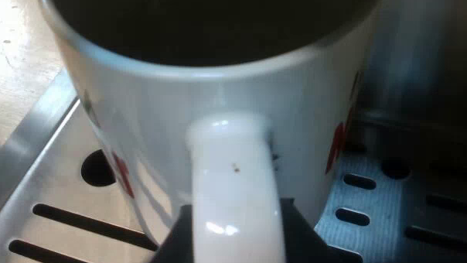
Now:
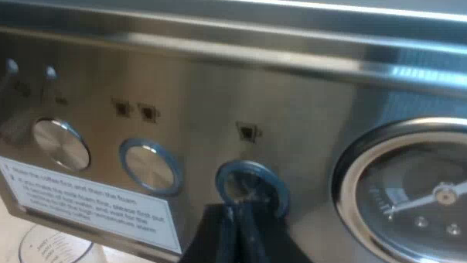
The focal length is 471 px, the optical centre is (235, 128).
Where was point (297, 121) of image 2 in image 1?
out of view
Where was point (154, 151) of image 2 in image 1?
out of view
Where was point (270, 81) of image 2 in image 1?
out of view
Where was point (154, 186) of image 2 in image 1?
out of view
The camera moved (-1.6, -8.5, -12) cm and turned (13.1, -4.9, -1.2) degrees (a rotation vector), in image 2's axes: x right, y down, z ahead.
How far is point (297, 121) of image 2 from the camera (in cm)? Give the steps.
In image 1: out of view, so can't triangulate
Depth ~ 10.1 cm
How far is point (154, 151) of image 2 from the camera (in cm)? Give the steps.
In image 1: out of view, so can't triangulate
Depth ~ 12.5 cm
